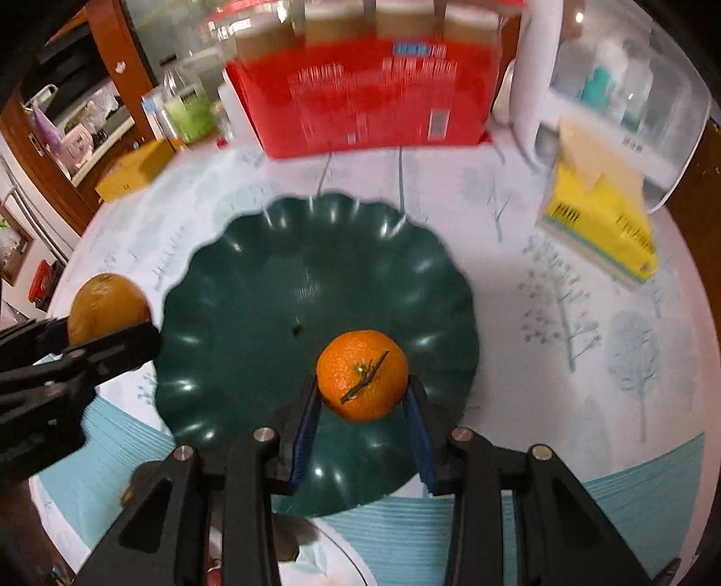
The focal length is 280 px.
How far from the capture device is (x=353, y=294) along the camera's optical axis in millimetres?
199

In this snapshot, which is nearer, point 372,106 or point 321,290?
point 321,290

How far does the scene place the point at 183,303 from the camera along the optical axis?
0.197 meters

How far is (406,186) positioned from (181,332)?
0.249 meters

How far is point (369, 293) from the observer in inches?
7.80

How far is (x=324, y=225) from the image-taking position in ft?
0.728

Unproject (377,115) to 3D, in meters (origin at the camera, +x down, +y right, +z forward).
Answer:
(-0.208, 0.017, 0.240)

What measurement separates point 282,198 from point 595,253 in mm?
300

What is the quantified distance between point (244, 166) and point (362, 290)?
0.262 m

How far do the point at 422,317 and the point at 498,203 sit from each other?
15.9 centimetres

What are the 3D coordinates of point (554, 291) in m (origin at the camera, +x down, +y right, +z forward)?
(-0.016, 0.163, 0.192)

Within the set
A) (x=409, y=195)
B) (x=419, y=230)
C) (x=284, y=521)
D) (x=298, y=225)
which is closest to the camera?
(x=284, y=521)

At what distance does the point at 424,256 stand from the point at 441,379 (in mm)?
89

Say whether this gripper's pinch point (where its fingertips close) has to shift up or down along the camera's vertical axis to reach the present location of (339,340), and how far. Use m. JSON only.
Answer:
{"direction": "up", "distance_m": 0.024}

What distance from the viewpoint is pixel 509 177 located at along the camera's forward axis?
256 mm

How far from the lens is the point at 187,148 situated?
383mm

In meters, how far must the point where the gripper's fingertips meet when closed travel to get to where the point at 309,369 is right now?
0.061

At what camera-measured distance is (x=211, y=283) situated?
210 mm

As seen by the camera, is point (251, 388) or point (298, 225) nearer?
point (251, 388)

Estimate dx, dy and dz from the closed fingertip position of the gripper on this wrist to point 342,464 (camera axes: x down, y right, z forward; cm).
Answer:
(5.5, -1.3, 1.7)

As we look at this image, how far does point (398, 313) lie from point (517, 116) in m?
0.318

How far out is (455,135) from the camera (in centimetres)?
26.6

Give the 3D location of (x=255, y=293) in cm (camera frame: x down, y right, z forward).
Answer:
(-1.3, -8.5, 20.9)

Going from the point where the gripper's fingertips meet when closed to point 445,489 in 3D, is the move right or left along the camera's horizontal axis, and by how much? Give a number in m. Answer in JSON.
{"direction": "right", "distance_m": 0.022}

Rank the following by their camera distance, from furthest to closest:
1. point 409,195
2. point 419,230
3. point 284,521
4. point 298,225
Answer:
point 409,195
point 298,225
point 419,230
point 284,521

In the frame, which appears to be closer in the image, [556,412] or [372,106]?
[556,412]

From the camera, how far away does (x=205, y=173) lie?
0.320 m
